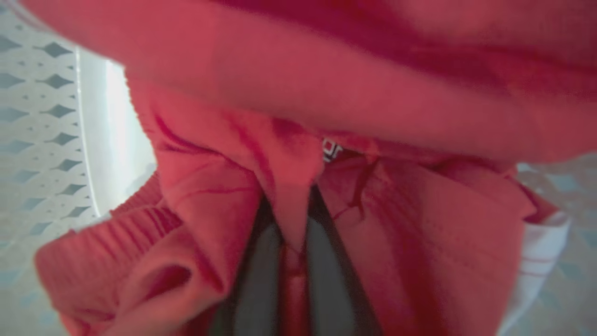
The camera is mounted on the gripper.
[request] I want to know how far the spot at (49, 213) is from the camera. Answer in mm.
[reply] 105 millimetres
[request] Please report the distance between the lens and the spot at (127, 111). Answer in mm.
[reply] 113 millimetres
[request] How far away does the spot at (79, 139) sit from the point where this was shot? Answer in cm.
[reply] 10.8 centimetres
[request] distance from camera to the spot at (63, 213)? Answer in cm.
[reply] 11.1 centimetres
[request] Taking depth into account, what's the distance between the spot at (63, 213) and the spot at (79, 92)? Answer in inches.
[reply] 2.5 inches
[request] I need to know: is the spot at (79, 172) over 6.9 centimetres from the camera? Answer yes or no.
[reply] yes
